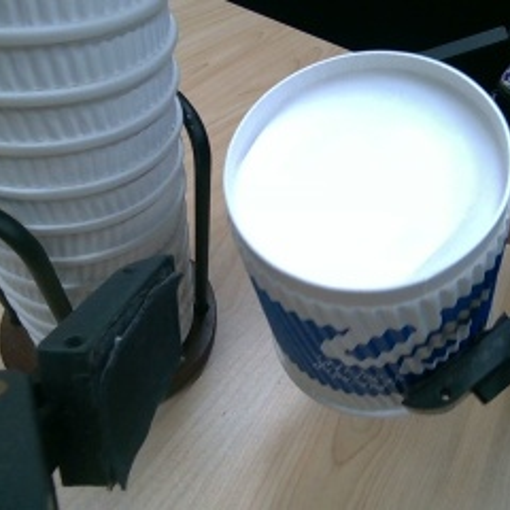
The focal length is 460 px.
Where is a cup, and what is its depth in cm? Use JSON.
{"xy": [368, 179], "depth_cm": 10.3}
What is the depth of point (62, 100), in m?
0.112
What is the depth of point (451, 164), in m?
0.100
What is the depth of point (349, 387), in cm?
12.6
